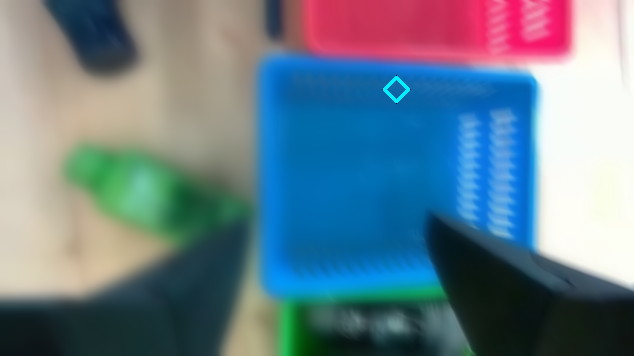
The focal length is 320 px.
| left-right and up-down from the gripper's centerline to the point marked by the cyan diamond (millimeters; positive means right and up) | +35, +38 |
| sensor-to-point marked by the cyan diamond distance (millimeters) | 185 |
